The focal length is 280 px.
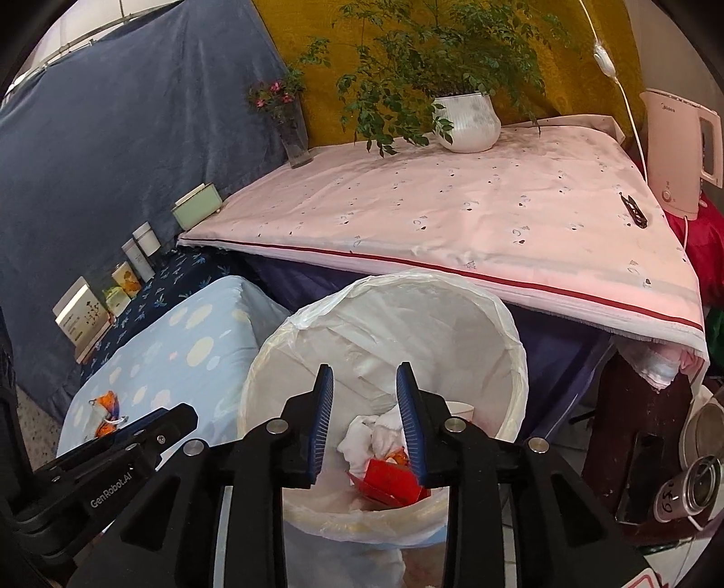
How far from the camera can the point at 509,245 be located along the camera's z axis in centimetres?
25.0

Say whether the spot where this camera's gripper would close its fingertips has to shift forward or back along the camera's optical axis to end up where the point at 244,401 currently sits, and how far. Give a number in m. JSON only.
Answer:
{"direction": "forward", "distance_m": 0.106}

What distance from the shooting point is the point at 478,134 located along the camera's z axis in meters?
0.478

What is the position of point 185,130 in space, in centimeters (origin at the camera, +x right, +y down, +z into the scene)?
(-72.3, -70.7, 80.4)

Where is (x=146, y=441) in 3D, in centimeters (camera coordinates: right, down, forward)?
(-11.1, 7.0, 9.8)

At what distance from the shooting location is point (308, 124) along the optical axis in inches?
40.97

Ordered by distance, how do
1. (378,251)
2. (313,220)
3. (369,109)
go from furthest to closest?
(369,109) → (313,220) → (378,251)

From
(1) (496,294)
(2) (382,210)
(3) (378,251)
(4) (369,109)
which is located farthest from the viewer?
(4) (369,109)

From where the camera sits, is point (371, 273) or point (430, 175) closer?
point (371, 273)

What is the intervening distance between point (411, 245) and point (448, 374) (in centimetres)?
17.2

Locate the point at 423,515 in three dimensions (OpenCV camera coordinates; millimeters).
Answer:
(34, 120, 123)

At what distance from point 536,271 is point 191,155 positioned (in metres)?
1.231

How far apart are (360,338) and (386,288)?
0.238 ft

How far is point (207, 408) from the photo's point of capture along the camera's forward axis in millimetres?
260

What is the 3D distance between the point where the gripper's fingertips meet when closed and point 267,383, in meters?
0.175

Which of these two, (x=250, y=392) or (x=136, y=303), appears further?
(x=136, y=303)

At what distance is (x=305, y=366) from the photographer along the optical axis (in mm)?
312

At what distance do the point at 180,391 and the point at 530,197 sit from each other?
0.531m

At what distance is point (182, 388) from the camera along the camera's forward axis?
0.979ft

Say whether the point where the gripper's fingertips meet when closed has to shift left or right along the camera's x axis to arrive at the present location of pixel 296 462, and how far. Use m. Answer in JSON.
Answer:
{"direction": "left", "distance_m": 0.020}

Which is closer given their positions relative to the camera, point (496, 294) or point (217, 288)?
point (496, 294)

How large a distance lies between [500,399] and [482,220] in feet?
0.660

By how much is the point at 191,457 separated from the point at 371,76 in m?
0.655

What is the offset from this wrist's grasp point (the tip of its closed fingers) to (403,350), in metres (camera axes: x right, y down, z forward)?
(0.050, 0.023, 0.225)

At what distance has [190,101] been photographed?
75.2 centimetres

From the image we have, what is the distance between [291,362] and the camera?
0.979 feet

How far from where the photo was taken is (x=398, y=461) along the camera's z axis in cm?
30.6
